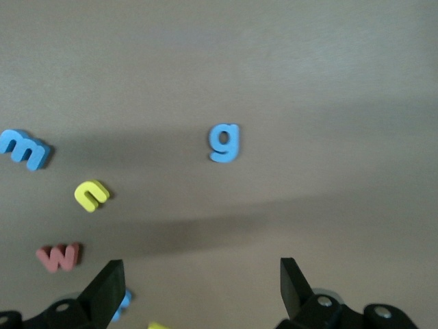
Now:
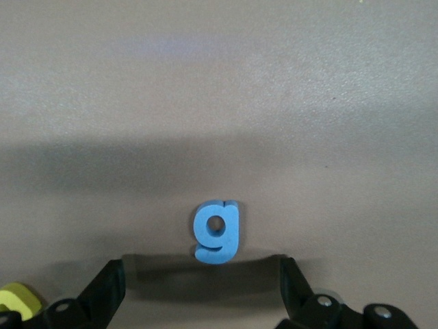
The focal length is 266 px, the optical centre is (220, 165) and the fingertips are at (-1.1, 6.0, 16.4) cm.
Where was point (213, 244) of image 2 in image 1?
[223, 150]
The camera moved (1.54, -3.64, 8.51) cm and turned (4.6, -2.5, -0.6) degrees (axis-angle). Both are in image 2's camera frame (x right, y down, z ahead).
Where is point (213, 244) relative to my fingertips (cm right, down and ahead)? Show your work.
In image 1: (223, 150)
Lens distortion: small
With the camera's turn undone = (223, 150) rotated by (-4.6, 2.5, 0.6) degrees = (235, 171)
Parallax in y = 171 - 244 = -73 px
Pixels from centre = 171 - 165 = 6 px
Depth = (focal length * move down - pixels from centre * move ahead) / parallax = (266 * (-3.64) - 6 * 8.51) / (-73) = (-968.24 - 51.06) / (-73) = -1019.3 / (-73) = 14.0 cm
Right of the camera = (x - centre x) * depth / focal length = (213 - 220) * 14.0 / 266 = -0.4 cm
Down from the camera = (y - centre y) * depth / focal length = (244 - 165) * 14.0 / 266 = 4.2 cm
From the fingertips = (right, down, depth) - fingertips = (-0.4, 4.2, 14.0) - (-1.1, 6.0, 16.4) = (0.7, -1.8, -2.4) cm
Between the fingers? no
